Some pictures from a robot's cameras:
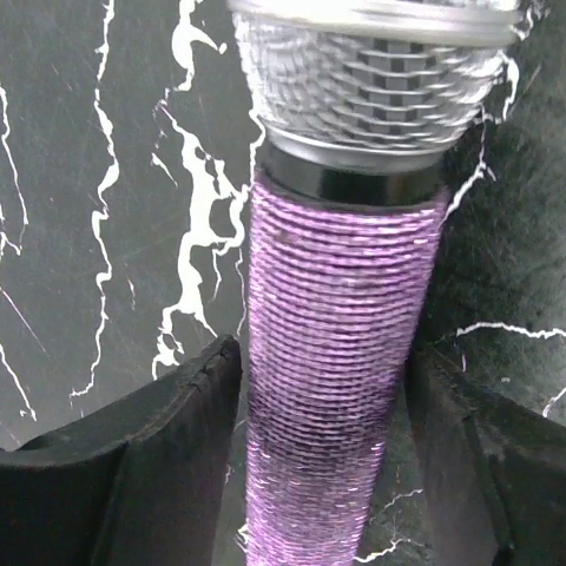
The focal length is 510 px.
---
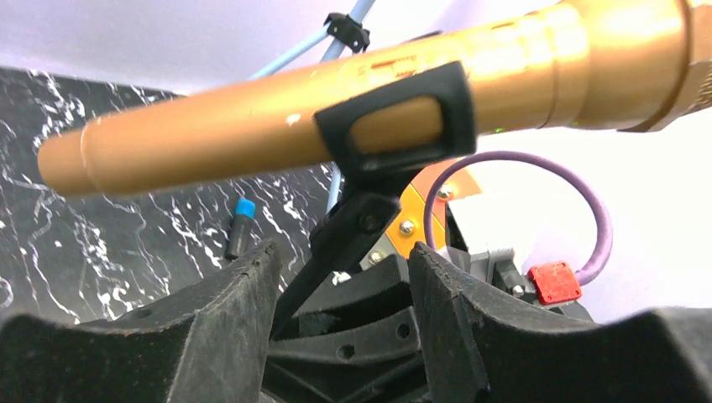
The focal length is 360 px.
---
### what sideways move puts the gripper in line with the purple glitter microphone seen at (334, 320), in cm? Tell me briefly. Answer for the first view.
0.3 centimeters right, more or less.

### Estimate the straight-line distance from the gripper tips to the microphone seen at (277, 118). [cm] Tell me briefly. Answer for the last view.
It's 6.1 centimeters.

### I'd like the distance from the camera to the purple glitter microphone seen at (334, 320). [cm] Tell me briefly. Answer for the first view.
Roughly 10.9 centimeters from the viewpoint.

